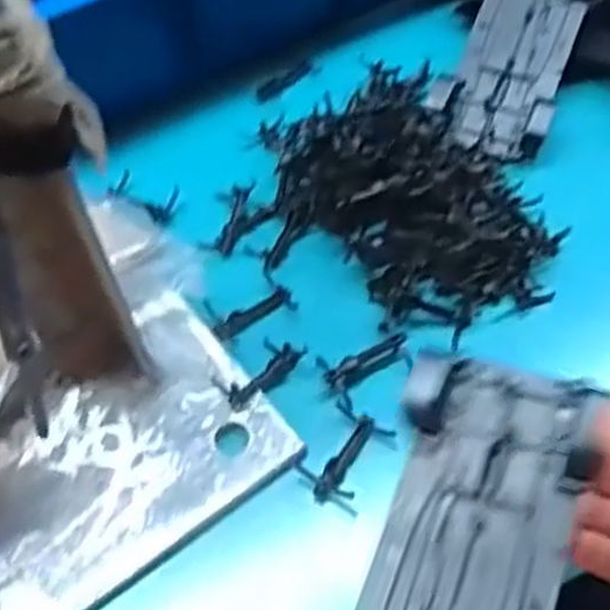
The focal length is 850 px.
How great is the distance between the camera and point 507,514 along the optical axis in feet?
1.072

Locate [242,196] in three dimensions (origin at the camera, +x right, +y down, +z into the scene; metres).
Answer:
(-0.040, -0.068, 0.539)

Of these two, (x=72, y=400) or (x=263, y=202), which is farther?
(x=263, y=202)

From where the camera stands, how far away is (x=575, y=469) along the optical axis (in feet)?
1.068

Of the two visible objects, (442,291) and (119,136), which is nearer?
(442,291)

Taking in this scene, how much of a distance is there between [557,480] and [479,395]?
4.8cm

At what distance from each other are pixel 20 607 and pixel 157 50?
0.384 metres

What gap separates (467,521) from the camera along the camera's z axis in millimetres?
329

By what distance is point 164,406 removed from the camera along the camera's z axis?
1.506ft

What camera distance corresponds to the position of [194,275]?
471mm

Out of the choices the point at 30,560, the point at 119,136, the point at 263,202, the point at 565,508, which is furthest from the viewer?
the point at 119,136

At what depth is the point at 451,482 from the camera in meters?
0.338

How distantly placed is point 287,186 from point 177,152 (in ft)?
0.286

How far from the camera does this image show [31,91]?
298 mm

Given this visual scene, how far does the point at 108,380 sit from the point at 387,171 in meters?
0.197

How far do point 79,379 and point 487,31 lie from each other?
0.352 meters

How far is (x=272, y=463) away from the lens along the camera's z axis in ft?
1.429

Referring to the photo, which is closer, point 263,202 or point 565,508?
point 565,508

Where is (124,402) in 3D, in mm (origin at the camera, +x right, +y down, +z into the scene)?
(-96, 52, 462)

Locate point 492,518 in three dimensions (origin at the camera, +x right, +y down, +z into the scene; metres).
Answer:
(0.072, 0.082, 0.327)

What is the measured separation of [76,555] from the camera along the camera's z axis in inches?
16.33

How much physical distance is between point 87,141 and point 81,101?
16mm

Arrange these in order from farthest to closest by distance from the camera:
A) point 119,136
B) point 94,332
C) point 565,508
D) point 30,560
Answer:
point 119,136
point 94,332
point 30,560
point 565,508
